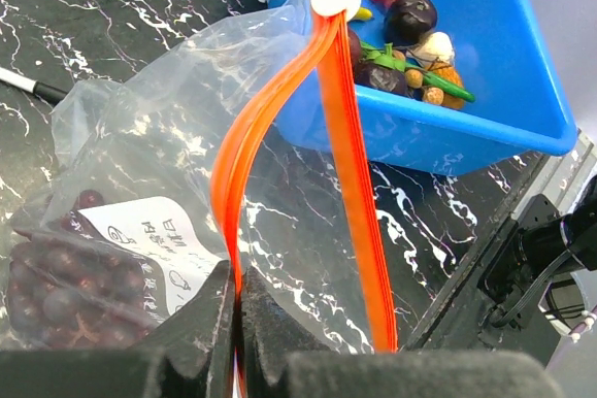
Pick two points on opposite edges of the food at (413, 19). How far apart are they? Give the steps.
Actual span ≈ 6.0 cm
Endpoints: (386, 19), (436, 19)
Span in pixels = 436 - 386 = 50 px
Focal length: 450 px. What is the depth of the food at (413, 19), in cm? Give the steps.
Distance = focal length * actual span / span in pixels = 450 * 6.0 / 50 = 54.0 cm
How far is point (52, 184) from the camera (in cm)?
35.2
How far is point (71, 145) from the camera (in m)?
0.368
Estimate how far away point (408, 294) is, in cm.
44.7
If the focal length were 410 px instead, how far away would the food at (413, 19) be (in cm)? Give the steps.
Distance = focal length * actual span / span in pixels = 410 * 6.0 / 50 = 49.2 cm
